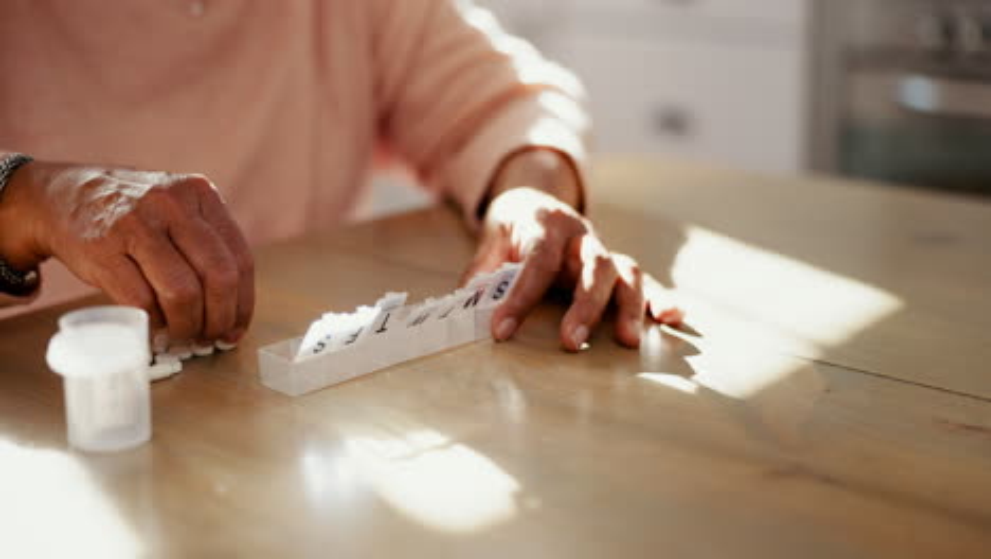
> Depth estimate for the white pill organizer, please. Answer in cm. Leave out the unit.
118.9
